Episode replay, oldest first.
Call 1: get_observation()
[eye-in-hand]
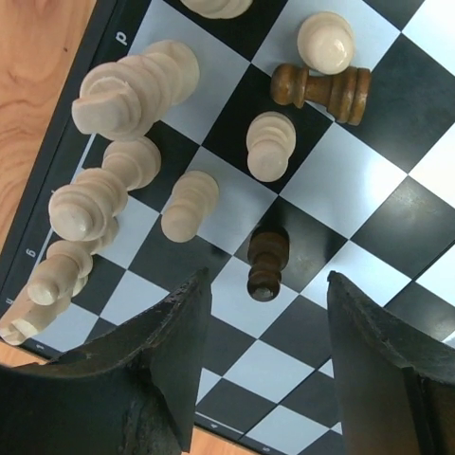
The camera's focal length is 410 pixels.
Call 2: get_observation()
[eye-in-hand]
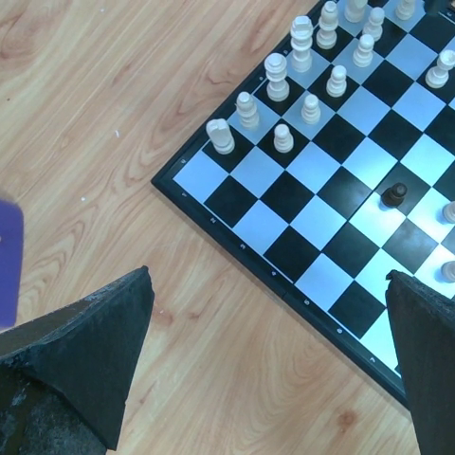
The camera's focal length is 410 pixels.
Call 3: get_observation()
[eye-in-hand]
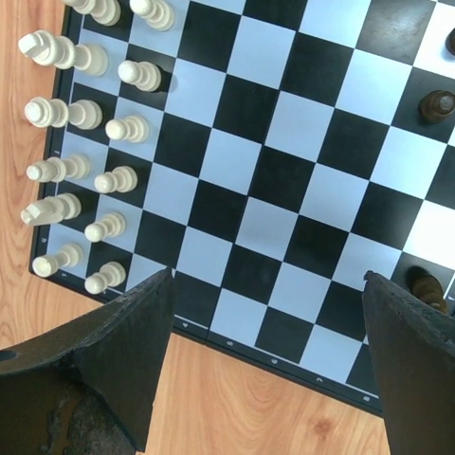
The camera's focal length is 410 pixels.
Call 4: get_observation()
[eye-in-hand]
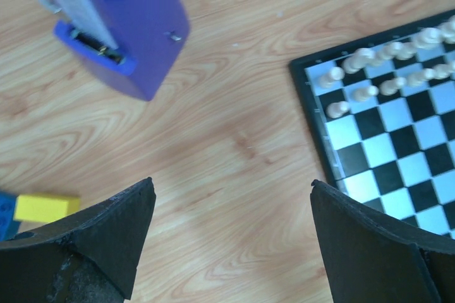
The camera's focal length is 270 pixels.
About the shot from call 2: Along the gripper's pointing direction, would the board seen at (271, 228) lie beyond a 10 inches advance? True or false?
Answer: false
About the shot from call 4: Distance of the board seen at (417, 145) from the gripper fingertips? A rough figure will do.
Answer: About 10 inches from the board seen at (417, 145).
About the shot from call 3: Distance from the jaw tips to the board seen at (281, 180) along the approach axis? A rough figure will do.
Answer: It's 4 inches.
